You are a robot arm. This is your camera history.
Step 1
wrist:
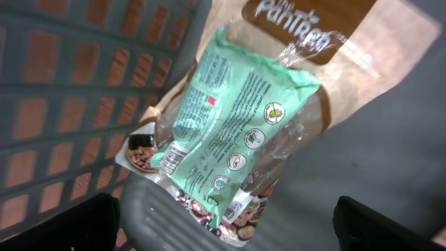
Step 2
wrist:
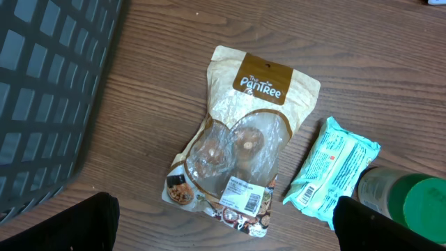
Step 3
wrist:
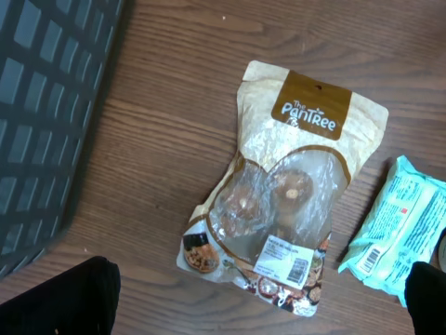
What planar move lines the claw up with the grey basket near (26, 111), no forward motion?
Left: 15.3 cm, up: 1.9 cm

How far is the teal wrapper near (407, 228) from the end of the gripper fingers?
23.9 cm

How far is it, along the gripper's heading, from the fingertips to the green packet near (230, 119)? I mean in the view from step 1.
6.4 cm

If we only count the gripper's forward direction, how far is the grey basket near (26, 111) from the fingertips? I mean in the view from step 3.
12.1 cm

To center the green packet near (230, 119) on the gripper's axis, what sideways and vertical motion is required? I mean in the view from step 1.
Right: 0.5 cm, up: 1.1 cm

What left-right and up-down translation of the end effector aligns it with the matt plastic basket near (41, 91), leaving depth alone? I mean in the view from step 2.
Left: 15.3 cm, up: 1.6 cm

